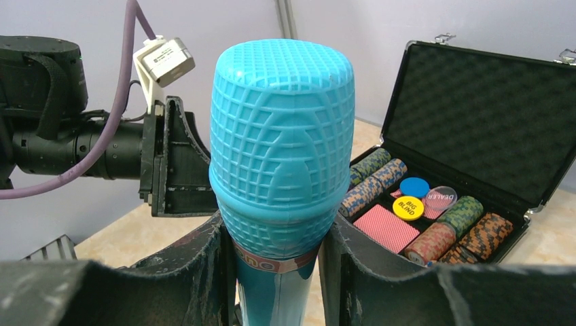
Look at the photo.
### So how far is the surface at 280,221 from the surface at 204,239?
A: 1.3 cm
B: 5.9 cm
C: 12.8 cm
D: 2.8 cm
D: 2.8 cm

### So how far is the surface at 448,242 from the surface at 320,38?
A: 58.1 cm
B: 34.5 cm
A: 58.1 cm

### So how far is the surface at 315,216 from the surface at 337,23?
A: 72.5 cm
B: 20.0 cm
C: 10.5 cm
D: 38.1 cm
A: 72.5 cm

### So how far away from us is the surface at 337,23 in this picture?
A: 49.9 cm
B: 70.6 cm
B: 70.6 cm

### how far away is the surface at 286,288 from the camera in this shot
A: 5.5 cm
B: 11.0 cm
B: 11.0 cm

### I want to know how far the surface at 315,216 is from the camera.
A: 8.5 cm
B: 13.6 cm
A: 8.5 cm

